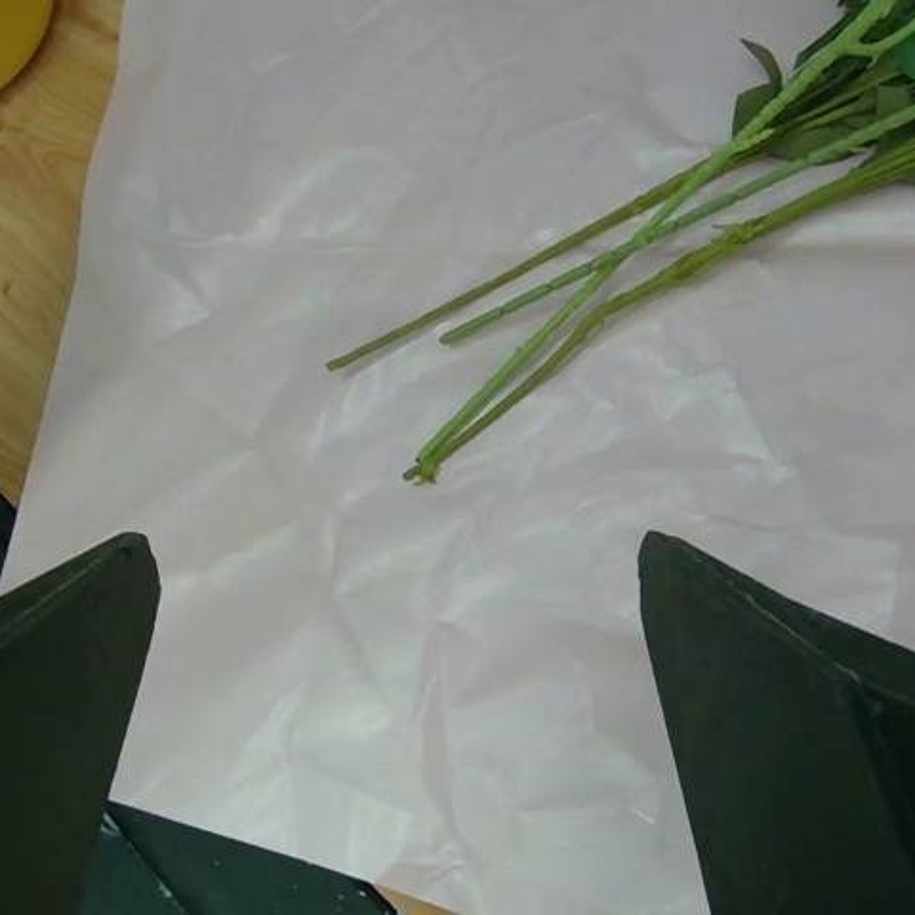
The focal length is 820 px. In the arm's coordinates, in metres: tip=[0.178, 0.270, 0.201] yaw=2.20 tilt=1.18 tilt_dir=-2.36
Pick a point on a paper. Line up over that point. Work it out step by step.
Paper: at (902, 414)
Spot straight below the gripper: (558, 624)
Error right in the image ≈ 0.127 m
Error up in the image ≈ 0.069 m
Image right, in the arm's axes = (cos(yaw), sin(yaw)) = (cos(2.20), sin(2.20)) = (-0.589, 0.808)
Image up, in the arm's axes = (-sin(yaw), cos(yaw)) = (-0.808, -0.589)
Move = error right × image right + error up × image up = 0.127 × (-0.589, 0.808) + 0.069 × (-0.808, -0.589) = (-0.131, 0.062) m
New position = tip + move = (0.178, 0.270) + (-0.131, 0.062) = (0.047, 0.332) m
Length of the move = √((-0.131)² + 0.062²) = 0.145 m
Lined up before the move (within 0.02 m)? 0.145 ≥ 0.02, so no
